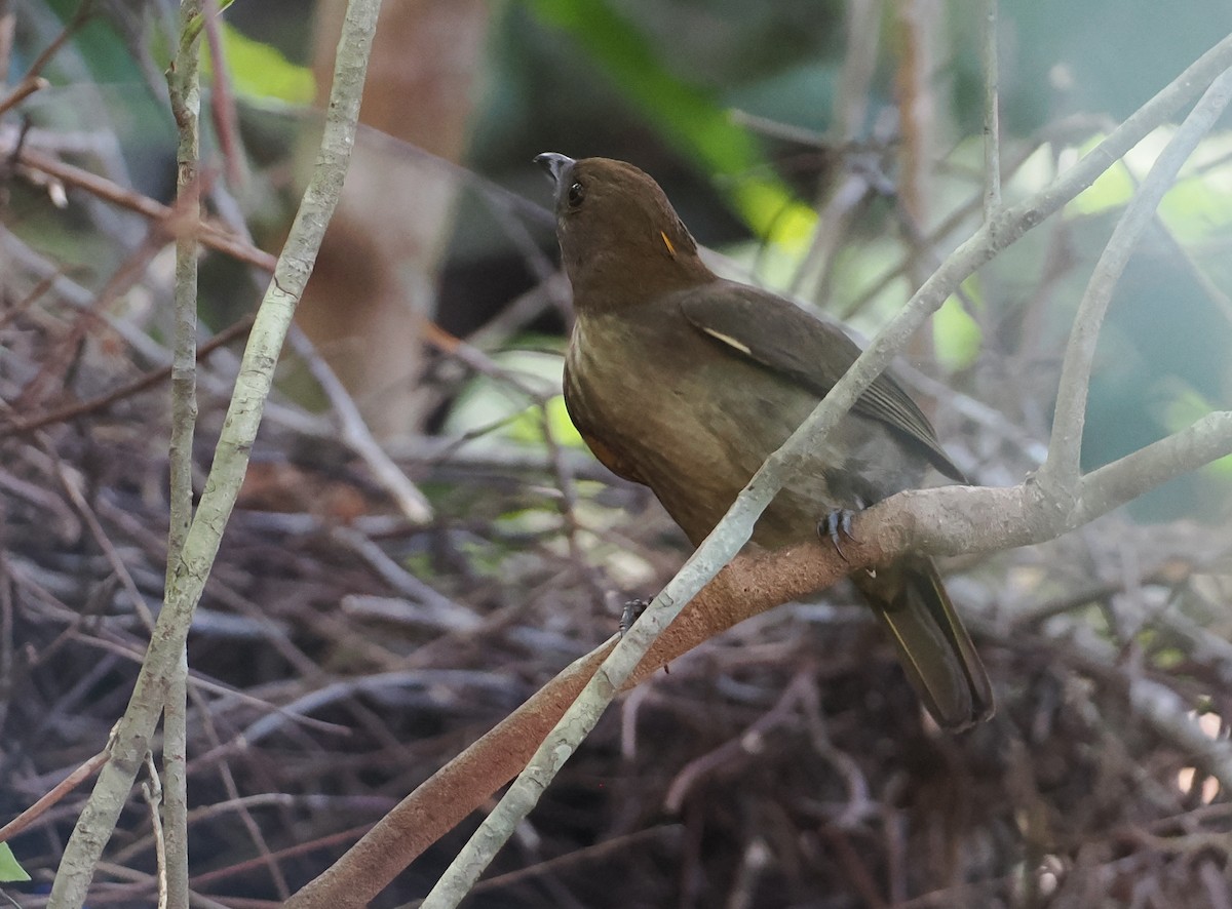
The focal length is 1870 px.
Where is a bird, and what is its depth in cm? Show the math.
Pixel: (737, 403)
Edges: (540, 157), (993, 708)
Span in the image = √((993 − 540)² + (708 − 157)²) = 713 px
Physical span ≈ 20.5 cm
Depth = focal length × physical span ÷ span in the image = 1870 × 20.5 ÷ 713 = 53.8 cm
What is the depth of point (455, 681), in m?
0.651
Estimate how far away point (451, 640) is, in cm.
65.6
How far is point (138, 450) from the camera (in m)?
0.681
